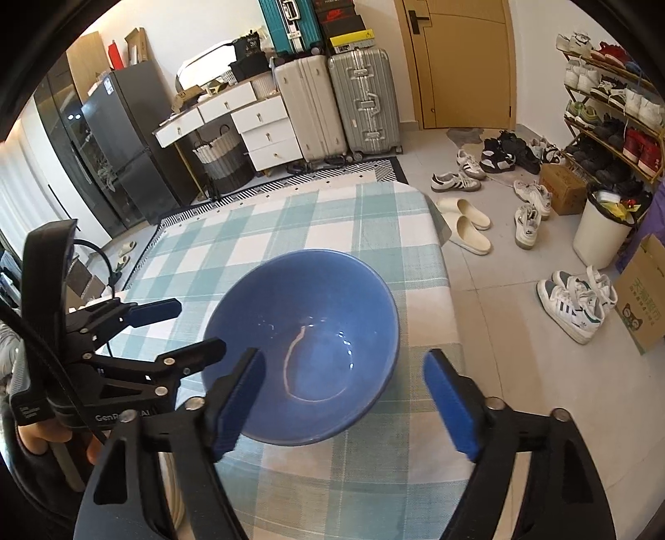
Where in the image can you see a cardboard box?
(644, 291)

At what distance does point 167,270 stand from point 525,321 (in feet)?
3.531

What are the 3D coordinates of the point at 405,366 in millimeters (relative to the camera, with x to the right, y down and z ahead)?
(70, 90, 267)

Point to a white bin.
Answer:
[602,228]

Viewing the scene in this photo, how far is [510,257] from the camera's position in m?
0.871

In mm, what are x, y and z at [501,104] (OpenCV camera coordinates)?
(1441, -1649, 1518)

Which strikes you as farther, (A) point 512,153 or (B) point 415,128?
(B) point 415,128

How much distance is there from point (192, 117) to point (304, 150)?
89.6cm

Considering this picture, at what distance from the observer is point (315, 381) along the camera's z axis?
246 millimetres

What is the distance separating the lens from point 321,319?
0.886 feet

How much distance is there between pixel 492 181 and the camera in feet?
3.938

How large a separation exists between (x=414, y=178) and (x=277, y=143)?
972mm

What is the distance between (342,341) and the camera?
0.259m

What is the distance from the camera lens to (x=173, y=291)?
0.448 metres

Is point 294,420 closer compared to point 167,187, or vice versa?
point 294,420

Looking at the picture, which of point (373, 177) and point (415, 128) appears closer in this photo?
point (373, 177)

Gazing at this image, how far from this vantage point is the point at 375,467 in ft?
0.668

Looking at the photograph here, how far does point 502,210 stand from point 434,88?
1.357 m

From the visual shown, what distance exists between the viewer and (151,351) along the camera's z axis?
0.374m
